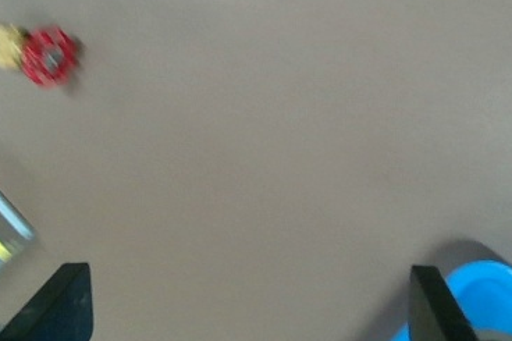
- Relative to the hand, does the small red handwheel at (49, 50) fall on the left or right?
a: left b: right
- a
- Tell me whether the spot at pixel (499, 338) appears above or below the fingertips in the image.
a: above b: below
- b
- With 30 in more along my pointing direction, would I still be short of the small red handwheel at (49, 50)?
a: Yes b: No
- b
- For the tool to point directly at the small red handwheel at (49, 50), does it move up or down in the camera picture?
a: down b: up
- b
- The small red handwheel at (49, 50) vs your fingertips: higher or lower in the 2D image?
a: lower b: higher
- b
